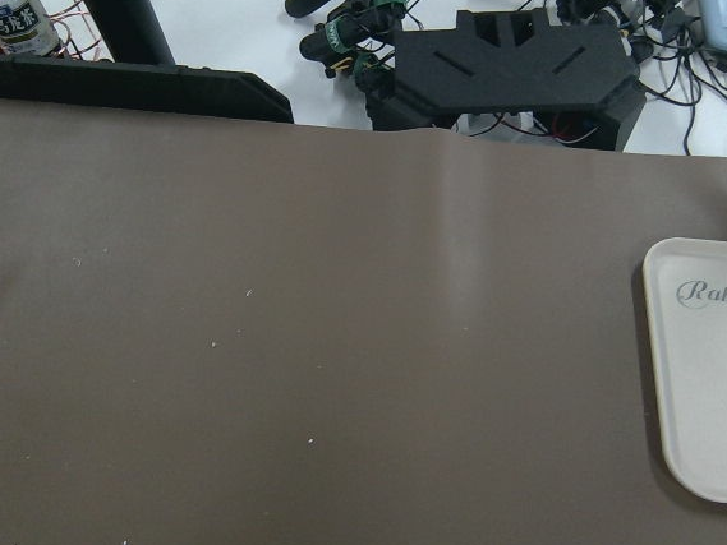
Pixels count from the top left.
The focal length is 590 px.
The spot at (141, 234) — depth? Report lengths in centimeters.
56.0 centimeters
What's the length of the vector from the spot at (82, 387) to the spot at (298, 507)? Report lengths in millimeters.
205 millimeters
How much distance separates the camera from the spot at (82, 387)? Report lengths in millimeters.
486 millimeters
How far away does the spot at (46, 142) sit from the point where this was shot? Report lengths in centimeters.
62.4 centimeters
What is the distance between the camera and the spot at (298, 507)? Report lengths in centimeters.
43.2 centimeters
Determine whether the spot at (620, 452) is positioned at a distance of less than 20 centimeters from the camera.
No
